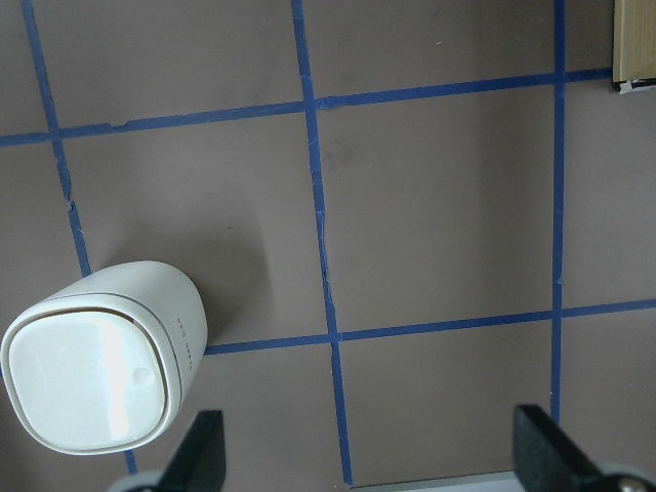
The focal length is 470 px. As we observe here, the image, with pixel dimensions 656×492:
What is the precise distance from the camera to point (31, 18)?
0.420 m

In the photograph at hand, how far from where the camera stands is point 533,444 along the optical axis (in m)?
0.131

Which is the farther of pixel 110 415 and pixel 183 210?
pixel 183 210

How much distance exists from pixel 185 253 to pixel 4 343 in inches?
6.71

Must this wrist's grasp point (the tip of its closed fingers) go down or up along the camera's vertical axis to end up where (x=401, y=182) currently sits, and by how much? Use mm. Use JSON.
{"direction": "up", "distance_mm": 119}

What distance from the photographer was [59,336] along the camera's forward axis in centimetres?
35.1

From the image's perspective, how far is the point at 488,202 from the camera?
0.471 metres

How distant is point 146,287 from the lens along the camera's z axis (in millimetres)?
396

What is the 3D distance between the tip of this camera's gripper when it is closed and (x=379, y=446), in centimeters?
41.5

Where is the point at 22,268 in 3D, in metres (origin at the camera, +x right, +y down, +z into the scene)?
(-0.316, 0.026, 0.477)

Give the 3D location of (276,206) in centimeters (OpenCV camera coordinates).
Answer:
(-5.7, -3.6, 46.8)

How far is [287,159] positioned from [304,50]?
10.0cm

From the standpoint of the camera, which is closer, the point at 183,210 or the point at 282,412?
the point at 183,210

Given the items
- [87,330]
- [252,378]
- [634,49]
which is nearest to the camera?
[87,330]

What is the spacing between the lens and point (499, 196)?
18.50 inches

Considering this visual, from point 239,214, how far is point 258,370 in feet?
0.561

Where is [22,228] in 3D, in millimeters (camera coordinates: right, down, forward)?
(-309, -15, 467)

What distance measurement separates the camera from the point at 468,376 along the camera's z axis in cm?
51.7

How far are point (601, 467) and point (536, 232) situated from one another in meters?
0.302

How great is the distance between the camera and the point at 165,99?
17.38 inches

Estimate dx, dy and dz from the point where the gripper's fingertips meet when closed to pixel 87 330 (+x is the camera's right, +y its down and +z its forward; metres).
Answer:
(-0.193, 0.005, 0.190)

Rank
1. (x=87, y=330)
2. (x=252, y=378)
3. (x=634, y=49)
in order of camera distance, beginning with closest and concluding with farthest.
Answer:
(x=87, y=330)
(x=634, y=49)
(x=252, y=378)

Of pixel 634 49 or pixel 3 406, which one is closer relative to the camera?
pixel 634 49

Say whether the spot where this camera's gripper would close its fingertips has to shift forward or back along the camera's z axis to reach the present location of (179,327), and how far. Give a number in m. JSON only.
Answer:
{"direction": "forward", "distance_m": 0.238}

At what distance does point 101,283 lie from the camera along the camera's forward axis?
0.396 metres

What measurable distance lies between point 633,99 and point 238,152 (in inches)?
15.01

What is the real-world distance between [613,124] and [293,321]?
14.60 inches
